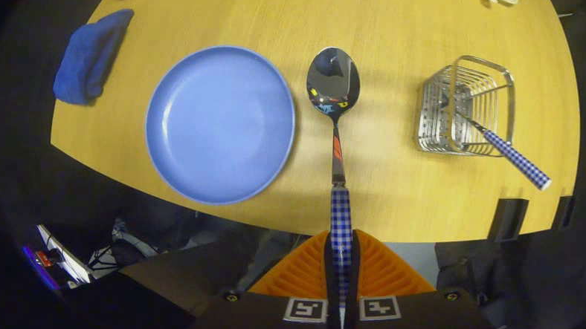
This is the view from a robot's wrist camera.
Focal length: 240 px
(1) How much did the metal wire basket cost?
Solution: The photo can't show what the basket cost.
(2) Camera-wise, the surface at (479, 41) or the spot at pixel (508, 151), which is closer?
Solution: spot at pixel (508, 151)
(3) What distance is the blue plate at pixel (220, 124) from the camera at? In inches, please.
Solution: 11.3
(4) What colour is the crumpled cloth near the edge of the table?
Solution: The cloth is blue.
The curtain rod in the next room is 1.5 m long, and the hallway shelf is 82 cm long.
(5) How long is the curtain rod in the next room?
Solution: The curtain rod is 1.5 m long.
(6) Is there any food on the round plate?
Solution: No, the plate is empty.
